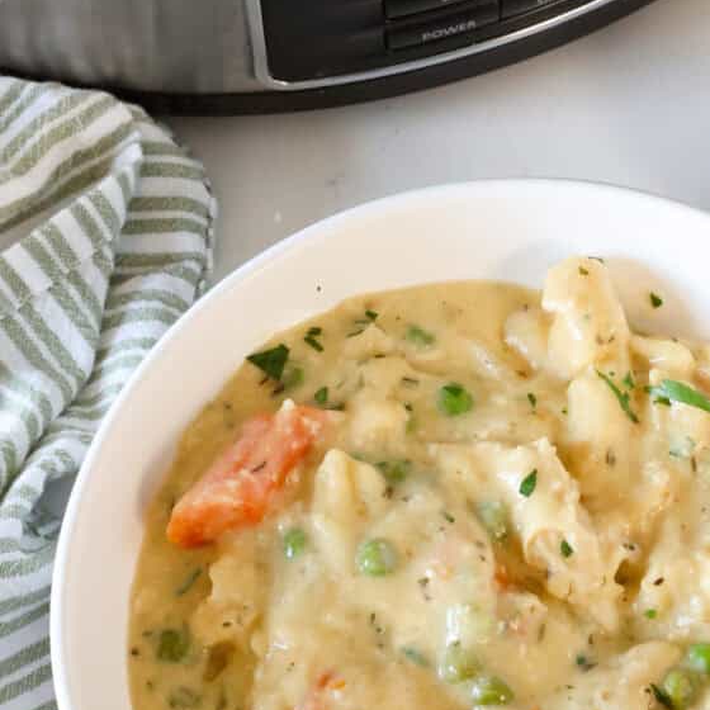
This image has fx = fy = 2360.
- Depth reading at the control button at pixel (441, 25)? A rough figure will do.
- ~22in
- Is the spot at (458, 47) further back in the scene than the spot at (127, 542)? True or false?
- true
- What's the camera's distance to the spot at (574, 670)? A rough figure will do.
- ~20in
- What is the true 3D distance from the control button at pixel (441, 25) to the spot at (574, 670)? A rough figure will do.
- ~7in
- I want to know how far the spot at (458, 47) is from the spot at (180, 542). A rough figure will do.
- ~6in
